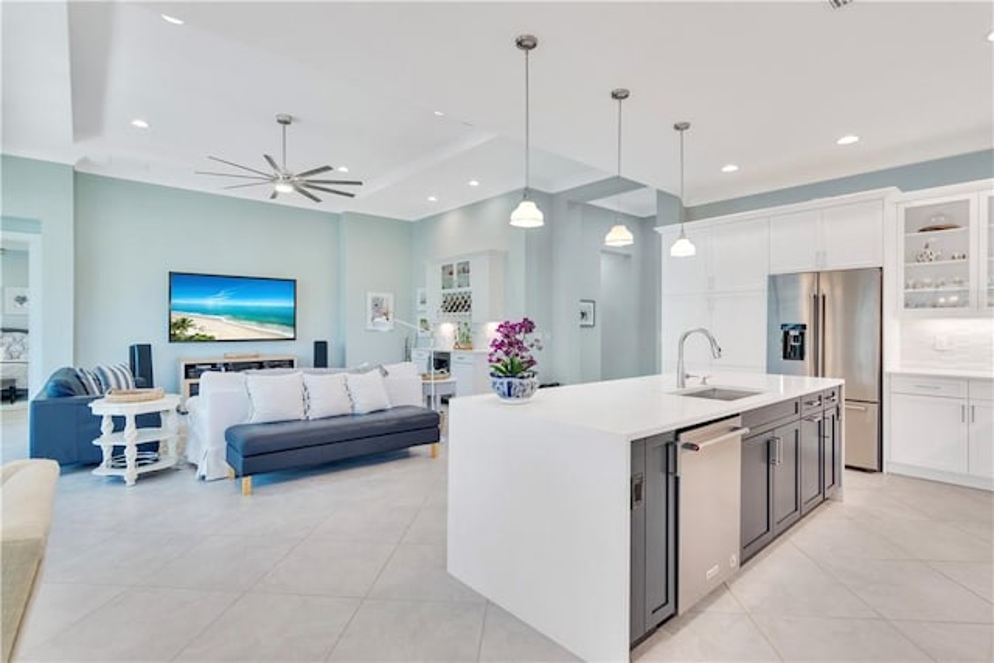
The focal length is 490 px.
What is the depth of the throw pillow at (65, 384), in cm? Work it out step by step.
Endpoints: (43, 391), (88, 391)
Physical span: about 38.5 cm
Apparent span = 88 - 43 = 45 px
Distance = focal length * physical span / apparent span = 490 * 38.5 / 45 = 419.2 cm
